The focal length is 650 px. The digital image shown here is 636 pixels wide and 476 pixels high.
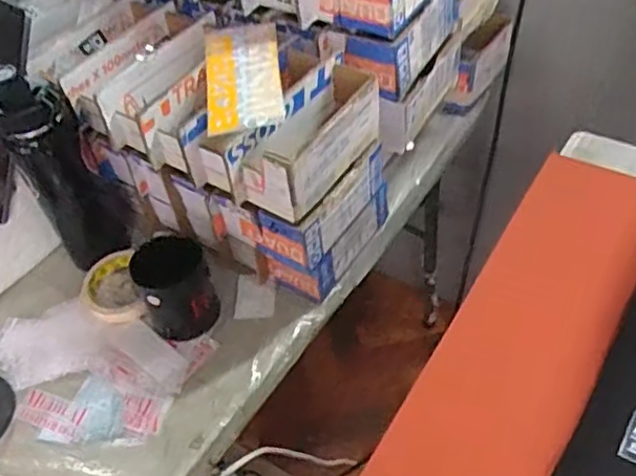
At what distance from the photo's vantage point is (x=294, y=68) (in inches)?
27.80

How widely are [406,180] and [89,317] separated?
0.447 m

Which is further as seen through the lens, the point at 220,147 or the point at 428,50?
the point at 428,50

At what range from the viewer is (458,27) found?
2.794ft

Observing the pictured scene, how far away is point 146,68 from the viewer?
73.0 cm

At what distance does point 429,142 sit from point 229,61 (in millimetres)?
342

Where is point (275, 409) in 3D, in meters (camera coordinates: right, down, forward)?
(-0.097, 0.392, 1.490)

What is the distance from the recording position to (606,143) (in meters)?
0.725

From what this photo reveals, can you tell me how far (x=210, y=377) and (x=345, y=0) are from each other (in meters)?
0.433

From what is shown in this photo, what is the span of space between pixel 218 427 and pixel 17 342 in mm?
295

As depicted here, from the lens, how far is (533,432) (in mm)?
477

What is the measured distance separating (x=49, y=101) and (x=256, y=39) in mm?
225

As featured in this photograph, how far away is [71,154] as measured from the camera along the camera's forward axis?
73.1 cm

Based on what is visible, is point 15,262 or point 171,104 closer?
point 171,104

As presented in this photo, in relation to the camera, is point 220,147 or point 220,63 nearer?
point 220,147

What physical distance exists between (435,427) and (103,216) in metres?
0.528

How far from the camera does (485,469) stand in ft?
1.525

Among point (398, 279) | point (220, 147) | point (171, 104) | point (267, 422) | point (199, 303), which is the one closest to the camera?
point (220, 147)

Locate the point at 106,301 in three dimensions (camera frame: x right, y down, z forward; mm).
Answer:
(-260, 78, 802)

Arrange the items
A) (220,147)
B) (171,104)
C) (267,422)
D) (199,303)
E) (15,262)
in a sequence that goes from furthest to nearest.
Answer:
(267,422) > (15,262) > (199,303) > (171,104) > (220,147)

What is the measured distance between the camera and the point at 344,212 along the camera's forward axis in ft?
2.326

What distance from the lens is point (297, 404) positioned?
1.530 meters

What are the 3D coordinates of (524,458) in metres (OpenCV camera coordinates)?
(0.148, 0.159, 0.469)
